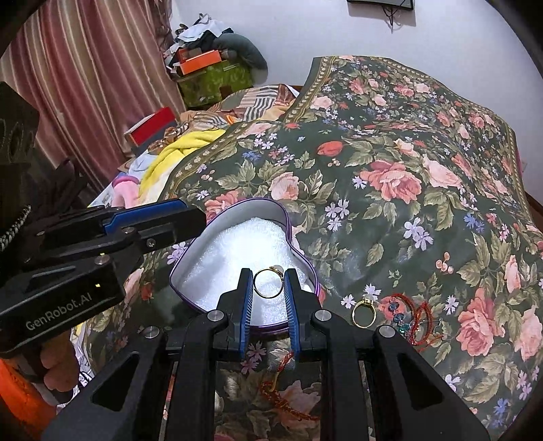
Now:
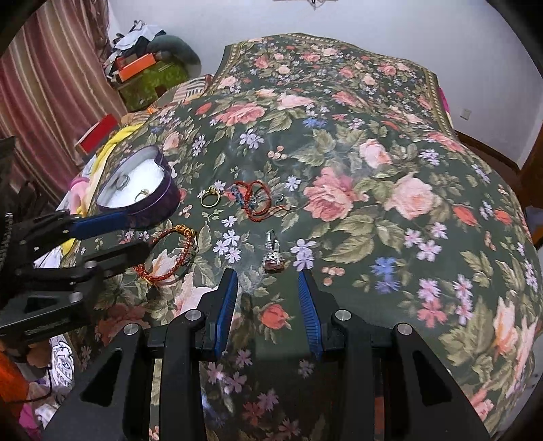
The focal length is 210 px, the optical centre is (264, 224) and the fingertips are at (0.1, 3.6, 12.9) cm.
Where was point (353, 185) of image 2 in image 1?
[493, 312]
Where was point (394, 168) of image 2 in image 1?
[521, 292]
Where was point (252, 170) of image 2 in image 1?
[415, 280]
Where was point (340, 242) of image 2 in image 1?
[479, 381]
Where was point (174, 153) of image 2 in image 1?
[293, 212]
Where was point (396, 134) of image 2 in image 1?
[523, 245]
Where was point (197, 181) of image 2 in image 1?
[340, 277]
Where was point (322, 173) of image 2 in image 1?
[475, 295]
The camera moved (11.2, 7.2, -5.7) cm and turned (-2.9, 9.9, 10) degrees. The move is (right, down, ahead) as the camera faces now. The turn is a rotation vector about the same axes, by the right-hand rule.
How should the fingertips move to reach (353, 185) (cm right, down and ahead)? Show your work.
Match in image 1: (493, 312)
Lens distortion: too large to triangulate
Depth by eye: about 17.6 cm
Right of the camera: about 8.0 cm
Down from the camera: about -3.5 cm
Offset = (right, down, depth) - fingertips = (8.0, -3.5, 17.6) - (0.1, 3.6, 12.9) = (7.9, -7.1, 4.7) cm
Between the fingers? no
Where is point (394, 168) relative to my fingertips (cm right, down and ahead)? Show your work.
Match in image 1: (521, 292)
Lens distortion: too large to triangulate
Depth by eye: about 16.6 cm
Right of the camera: about 12.3 cm
Down from the camera: about -5.3 cm
Offset = (right, down, depth) - fingertips = (12.3, -5.3, 16.6) - (0.1, 3.6, 12.9) = (12.2, -8.9, 3.7) cm
Between the fingers? no
